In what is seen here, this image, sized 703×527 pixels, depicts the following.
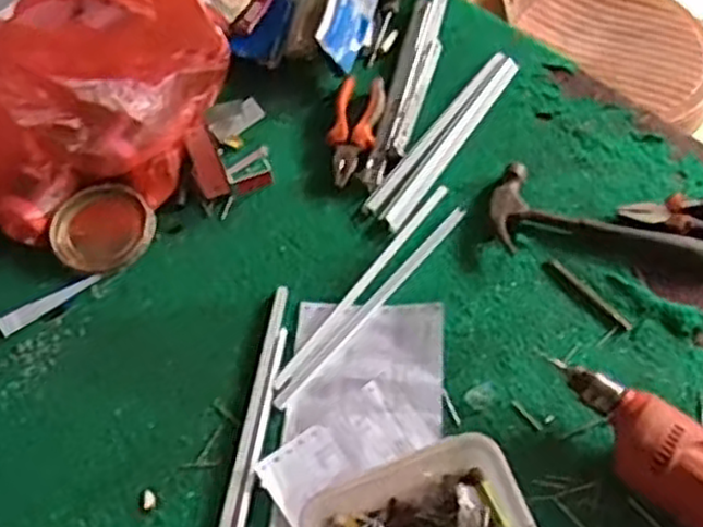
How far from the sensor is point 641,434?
2.163 feet

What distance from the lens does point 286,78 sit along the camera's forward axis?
0.973 meters

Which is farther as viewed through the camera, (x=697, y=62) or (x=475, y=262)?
(x=697, y=62)

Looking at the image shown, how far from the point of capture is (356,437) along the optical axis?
0.719 m

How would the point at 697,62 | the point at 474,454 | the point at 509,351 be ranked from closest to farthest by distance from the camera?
the point at 474,454
the point at 509,351
the point at 697,62

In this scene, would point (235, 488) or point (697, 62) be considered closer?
point (235, 488)

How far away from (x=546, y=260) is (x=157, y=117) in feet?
1.398

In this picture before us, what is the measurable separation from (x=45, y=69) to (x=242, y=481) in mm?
407

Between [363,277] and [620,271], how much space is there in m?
0.255

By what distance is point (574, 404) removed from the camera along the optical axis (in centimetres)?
72.8

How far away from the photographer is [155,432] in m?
0.741

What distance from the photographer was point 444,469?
67.8 cm

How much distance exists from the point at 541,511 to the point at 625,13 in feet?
3.144

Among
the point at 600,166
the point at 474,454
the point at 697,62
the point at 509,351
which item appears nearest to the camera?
the point at 474,454

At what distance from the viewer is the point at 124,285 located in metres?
0.820

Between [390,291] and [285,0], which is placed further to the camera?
[285,0]

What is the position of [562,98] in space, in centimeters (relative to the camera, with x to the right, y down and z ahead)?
(24.5, -19.1, 92.7)

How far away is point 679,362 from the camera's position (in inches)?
29.39

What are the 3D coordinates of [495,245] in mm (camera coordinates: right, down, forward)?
(145, -18, 820)

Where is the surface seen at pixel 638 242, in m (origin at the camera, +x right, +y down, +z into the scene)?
(0.289, -0.021, 0.808)

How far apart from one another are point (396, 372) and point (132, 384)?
0.781ft

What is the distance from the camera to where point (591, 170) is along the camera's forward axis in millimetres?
880

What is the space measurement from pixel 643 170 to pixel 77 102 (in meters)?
0.584
